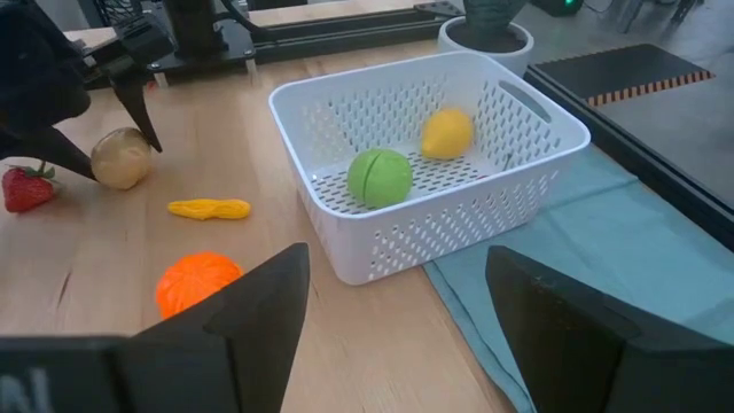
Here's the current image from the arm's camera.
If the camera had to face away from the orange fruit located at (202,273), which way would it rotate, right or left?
right
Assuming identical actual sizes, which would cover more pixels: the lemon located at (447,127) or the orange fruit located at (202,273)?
the orange fruit
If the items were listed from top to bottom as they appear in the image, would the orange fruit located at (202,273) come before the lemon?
no
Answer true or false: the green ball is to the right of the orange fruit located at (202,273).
true
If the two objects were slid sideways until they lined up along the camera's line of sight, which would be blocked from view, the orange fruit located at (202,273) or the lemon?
the lemon
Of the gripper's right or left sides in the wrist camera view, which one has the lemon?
right
